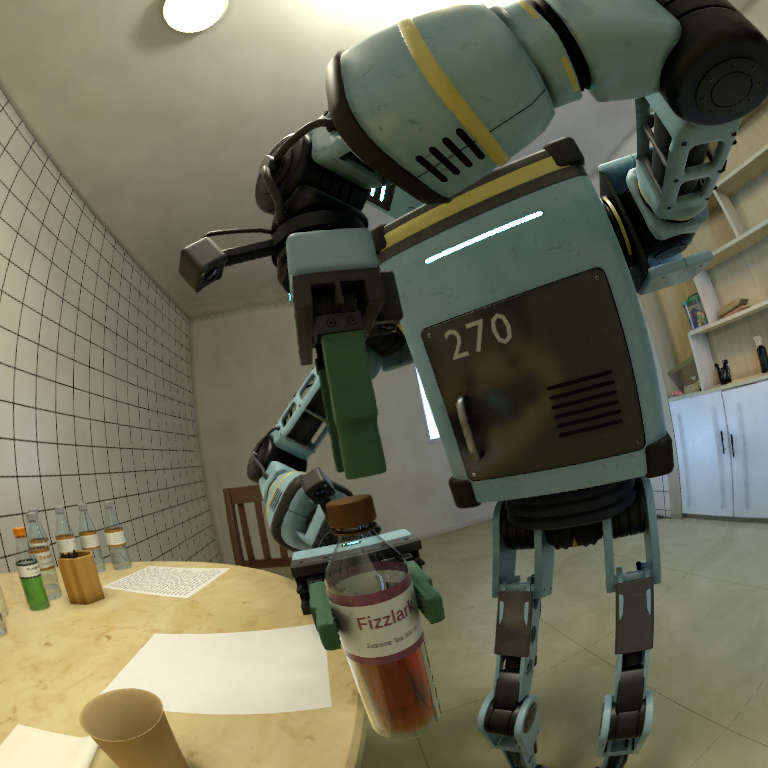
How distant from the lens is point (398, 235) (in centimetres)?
46.5

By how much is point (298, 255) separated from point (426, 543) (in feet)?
10.447

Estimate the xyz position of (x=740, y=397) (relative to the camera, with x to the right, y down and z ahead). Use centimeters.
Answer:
(197.1, 7.5, 118.5)

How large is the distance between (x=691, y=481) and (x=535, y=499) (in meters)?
2.104

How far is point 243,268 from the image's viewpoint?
8.362 ft

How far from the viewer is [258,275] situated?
271.9 cm

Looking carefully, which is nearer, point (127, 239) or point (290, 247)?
point (290, 247)

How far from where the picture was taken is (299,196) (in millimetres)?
199

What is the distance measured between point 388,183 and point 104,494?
6.516ft

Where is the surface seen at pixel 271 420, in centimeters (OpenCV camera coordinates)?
(-104.8, 34.0, 310.2)

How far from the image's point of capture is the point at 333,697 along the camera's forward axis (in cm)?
25.6

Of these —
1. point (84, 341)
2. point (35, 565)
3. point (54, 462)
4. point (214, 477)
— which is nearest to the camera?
point (35, 565)

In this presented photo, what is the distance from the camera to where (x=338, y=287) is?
16.8 centimetres

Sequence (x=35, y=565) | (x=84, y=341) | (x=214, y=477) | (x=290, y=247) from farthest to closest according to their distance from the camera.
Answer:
(x=214, y=477) → (x=84, y=341) → (x=35, y=565) → (x=290, y=247)

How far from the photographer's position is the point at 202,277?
18.7 cm

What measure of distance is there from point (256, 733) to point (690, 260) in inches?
27.84

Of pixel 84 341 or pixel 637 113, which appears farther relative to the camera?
pixel 84 341

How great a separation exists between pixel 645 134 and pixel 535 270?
8.60 inches

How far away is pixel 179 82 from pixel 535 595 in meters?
2.014

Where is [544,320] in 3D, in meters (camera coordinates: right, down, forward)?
(0.198, -0.078, 0.392)

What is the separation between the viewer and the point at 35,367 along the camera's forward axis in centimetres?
95.1

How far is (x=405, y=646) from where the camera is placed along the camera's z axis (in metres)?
0.175

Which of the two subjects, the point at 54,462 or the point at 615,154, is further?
the point at 615,154
